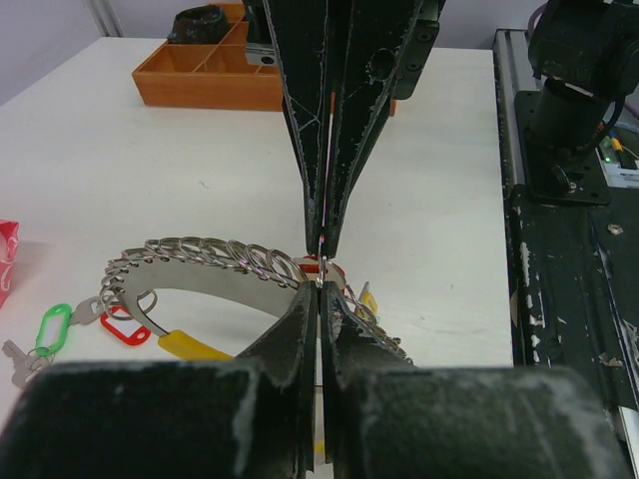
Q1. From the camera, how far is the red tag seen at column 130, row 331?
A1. 0.303m

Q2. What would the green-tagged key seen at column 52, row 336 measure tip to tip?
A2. 0.045m

